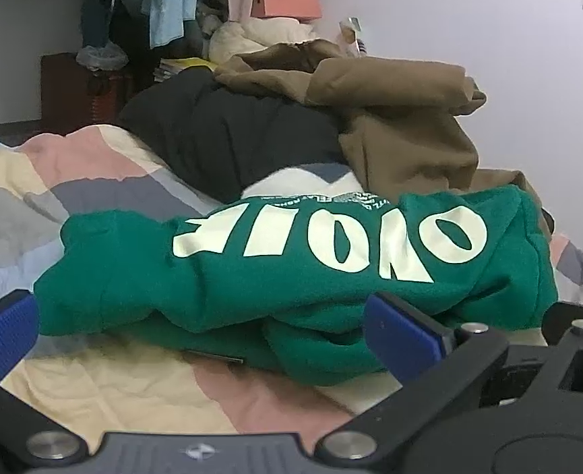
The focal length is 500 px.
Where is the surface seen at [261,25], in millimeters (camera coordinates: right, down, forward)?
(-112, -931, 2080)

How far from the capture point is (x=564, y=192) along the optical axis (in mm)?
1860

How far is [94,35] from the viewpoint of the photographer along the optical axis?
2340 millimetres

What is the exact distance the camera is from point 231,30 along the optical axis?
2101 mm

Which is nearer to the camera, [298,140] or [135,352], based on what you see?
[135,352]

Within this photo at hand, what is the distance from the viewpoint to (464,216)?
1.856ft

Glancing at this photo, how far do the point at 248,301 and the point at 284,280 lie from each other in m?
0.038

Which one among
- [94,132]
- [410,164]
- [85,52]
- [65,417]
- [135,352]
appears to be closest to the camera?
[65,417]

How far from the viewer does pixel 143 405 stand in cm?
43.8

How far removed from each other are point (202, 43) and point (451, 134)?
1.756 metres

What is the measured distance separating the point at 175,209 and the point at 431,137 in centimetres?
42.1

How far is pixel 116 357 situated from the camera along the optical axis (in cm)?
48.8

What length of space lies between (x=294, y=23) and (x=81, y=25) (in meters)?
1.188

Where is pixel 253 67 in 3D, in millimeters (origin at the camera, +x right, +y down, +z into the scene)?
(-77, -367, 1046)

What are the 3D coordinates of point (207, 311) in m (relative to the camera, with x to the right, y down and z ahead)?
(-0.078, 0.071, 0.466)

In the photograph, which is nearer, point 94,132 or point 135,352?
point 135,352

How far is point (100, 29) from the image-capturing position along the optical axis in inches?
90.80

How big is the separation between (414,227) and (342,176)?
194 millimetres

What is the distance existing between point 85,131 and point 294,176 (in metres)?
0.493

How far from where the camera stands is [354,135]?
79.2 centimetres

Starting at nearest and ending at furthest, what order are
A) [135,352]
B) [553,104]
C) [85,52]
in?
1. [135,352]
2. [553,104]
3. [85,52]

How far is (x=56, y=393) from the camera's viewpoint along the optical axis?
16.68 inches

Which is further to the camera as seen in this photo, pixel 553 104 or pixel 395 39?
pixel 395 39
